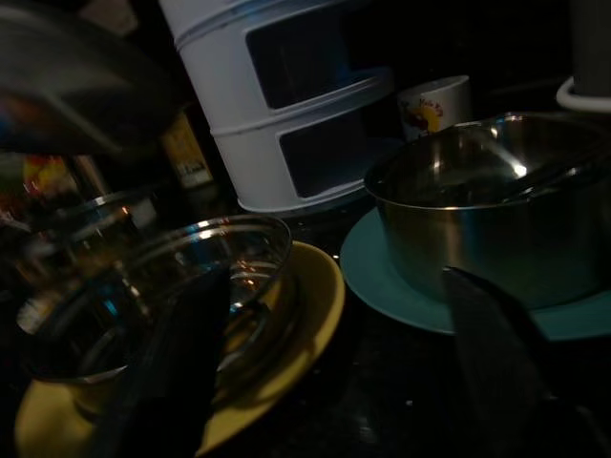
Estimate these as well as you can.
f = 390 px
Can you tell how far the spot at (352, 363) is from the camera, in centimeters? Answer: 21.6 centimeters
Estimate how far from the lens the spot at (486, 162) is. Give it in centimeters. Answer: 28.6 centimeters
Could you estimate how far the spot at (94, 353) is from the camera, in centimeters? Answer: 26.3 centimeters
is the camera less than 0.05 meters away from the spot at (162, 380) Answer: nope
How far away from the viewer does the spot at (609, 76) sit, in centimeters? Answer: 31.9 centimeters
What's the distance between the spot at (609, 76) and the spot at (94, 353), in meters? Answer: 0.452 meters
